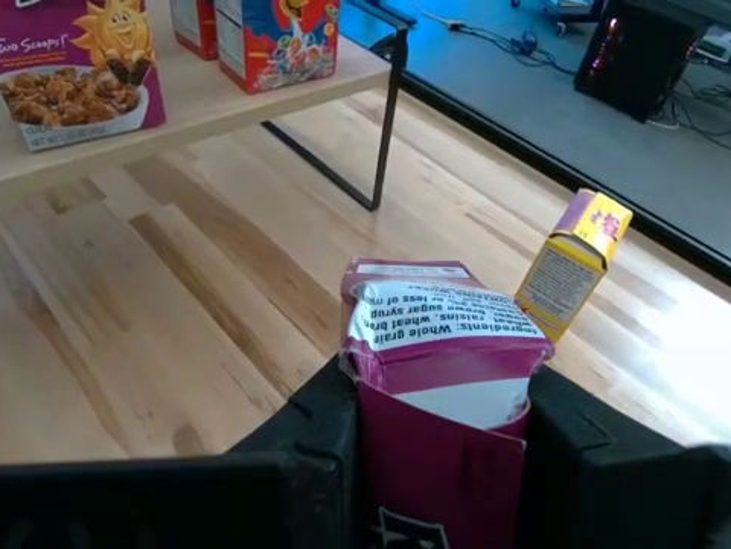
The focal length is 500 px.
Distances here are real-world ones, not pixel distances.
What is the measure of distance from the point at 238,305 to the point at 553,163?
398 mm

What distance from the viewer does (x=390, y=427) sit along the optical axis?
7.6cm

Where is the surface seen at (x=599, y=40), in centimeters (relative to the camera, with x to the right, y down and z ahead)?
(130.7, -130.7, 269.9)

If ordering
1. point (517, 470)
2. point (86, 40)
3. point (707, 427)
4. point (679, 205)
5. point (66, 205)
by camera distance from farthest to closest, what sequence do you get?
1. point (679, 205)
2. point (66, 205)
3. point (707, 427)
4. point (86, 40)
5. point (517, 470)

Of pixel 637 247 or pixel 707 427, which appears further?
pixel 637 247

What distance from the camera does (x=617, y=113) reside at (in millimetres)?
2653

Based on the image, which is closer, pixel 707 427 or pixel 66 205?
pixel 707 427

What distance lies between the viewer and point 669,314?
1.462 ft

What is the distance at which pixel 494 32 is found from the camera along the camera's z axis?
332.6cm

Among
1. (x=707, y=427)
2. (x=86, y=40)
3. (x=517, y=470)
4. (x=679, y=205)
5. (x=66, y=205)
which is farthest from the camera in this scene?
(x=679, y=205)

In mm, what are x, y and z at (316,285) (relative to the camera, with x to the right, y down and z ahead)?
(-42, 10, 426)

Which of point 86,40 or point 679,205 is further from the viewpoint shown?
point 679,205

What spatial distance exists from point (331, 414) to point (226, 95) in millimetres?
311

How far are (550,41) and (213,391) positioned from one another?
3.689 metres

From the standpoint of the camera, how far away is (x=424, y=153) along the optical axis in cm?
58.7

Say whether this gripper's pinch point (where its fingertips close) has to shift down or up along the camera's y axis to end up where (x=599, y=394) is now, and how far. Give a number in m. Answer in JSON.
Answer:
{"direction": "down", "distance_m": 0.075}

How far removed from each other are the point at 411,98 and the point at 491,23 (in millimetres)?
3256

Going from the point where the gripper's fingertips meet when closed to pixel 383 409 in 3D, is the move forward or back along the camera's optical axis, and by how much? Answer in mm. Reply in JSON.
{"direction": "back", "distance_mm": 33}

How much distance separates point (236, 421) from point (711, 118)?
3241 mm

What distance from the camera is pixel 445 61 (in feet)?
9.685

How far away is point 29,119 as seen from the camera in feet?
0.844

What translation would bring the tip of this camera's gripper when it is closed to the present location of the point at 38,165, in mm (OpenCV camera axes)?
(-186, -76, 155)

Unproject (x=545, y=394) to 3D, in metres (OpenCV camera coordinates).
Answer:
(0.028, 0.019, 0.076)

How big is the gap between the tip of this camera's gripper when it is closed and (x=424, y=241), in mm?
377

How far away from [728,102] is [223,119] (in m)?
3.512

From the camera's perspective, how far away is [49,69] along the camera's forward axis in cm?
24.7

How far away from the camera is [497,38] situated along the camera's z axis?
10.729 feet
